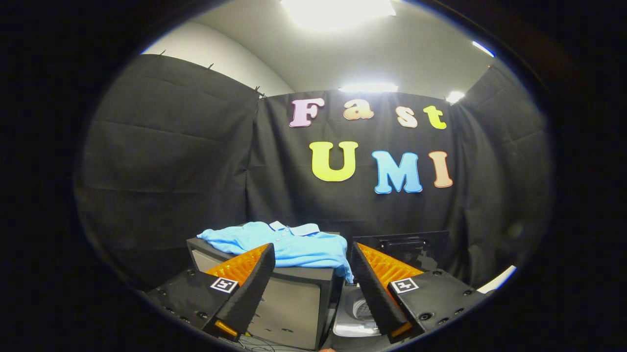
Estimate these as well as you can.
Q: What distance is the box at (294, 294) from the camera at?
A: 9.9 in, roughly.
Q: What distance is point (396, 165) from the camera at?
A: 38.0 in, roughly.
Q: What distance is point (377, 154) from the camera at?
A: 39.3 in, roughly.
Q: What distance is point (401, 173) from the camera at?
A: 37.2 in, roughly.
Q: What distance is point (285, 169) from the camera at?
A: 43.4 in, roughly.
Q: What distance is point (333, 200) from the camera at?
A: 40.2 in, roughly.
